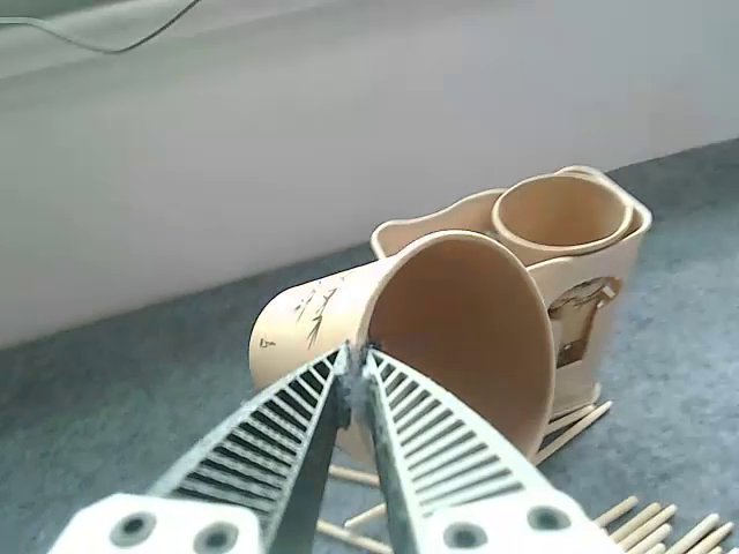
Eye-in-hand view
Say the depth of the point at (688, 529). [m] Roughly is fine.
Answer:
0.31 metres
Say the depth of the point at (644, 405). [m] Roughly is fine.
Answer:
0.38 metres
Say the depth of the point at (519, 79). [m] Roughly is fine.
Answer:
0.50 metres
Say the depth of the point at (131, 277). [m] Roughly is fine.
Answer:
0.53 metres
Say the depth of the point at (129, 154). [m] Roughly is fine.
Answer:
0.45 metres
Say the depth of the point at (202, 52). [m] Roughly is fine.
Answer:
0.41 metres
